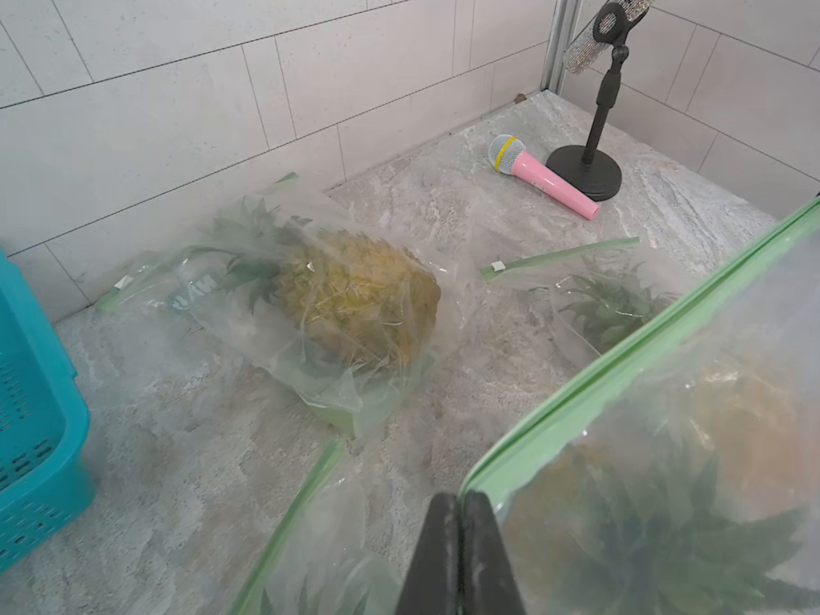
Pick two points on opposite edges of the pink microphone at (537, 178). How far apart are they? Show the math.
Real size ≈ 16.7 cm
Edges: (492, 142), (585, 218)
Size in pixels = √((585 − 492)² + (218 − 142)²) = 120 px
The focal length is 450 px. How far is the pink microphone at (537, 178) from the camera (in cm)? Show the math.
Distance = focal length × real size ÷ size in pixels = 450 × 16.7 ÷ 120 = 62.6 cm
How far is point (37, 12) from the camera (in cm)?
35.3
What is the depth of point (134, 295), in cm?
45.9
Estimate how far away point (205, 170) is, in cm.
51.0
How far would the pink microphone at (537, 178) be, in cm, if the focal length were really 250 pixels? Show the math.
Distance = focal length × real size ÷ size in pixels = 250 × 16.7 ÷ 120 = 34.8 cm
